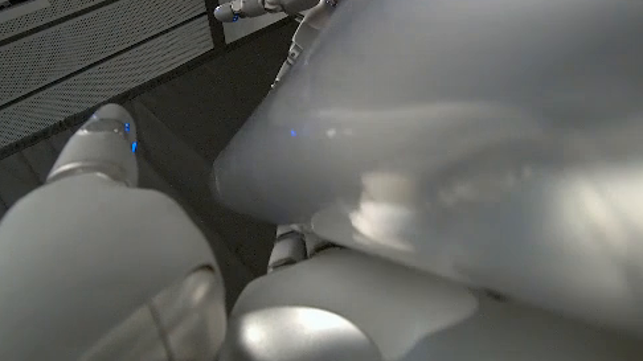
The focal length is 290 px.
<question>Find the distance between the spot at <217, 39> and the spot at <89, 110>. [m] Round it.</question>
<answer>1.02</answer>
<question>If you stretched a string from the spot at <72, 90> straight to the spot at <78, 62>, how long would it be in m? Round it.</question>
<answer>0.12</answer>
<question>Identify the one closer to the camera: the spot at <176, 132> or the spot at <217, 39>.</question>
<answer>spot at <176, 132></answer>
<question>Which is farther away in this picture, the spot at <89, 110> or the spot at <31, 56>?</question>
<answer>spot at <31, 56></answer>
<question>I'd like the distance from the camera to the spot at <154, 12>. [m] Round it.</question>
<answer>1.24</answer>
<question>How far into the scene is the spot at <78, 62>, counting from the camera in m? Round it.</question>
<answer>1.13</answer>
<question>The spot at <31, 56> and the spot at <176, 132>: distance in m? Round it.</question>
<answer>0.96</answer>
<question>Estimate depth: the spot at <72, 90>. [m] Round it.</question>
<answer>1.15</answer>
